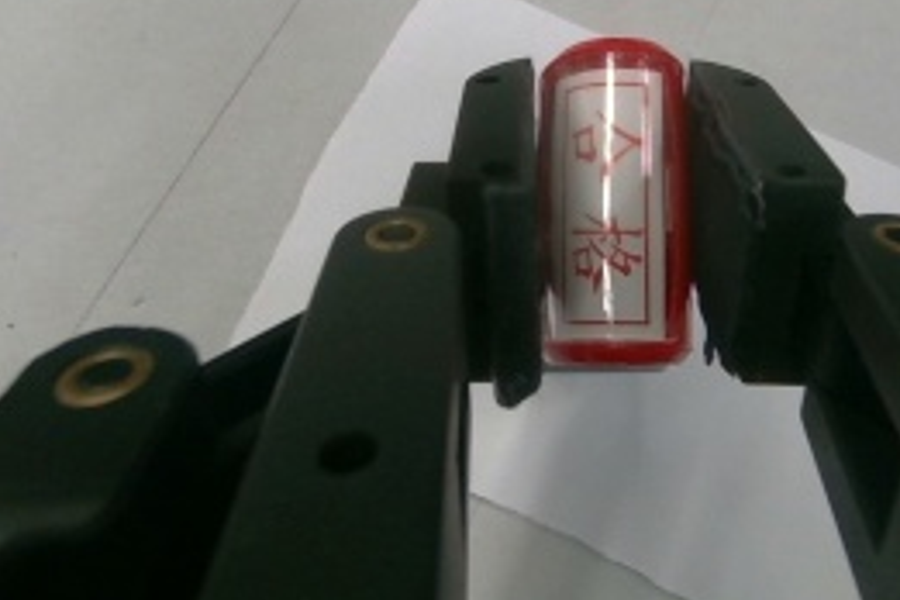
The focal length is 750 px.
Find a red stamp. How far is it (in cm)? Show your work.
Position in the image: (615, 205)
Edge pixels: (611, 39), (617, 366)
Size in the image = √((617 − 611)² + (366 − 39)²) = 327 px
Real size ≈ 4.7 cm
Distance from the camera = focal length × real size ÷ size in the image = 750 × 4.7 ÷ 327 = 10.8 cm
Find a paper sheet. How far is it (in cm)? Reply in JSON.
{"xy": [725, 470], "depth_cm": 15.1}
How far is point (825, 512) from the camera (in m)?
0.15
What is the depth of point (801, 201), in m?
0.08
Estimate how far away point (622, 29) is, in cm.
18.0
